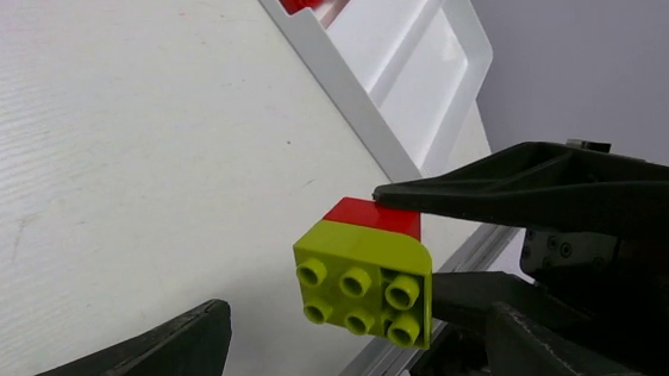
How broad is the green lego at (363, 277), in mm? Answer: 44 millimetres
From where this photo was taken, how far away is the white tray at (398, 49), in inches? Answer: 19.5 inches
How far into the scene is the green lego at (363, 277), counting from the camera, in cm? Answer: 14.6 centimetres
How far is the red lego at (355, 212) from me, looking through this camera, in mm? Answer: 170 millimetres
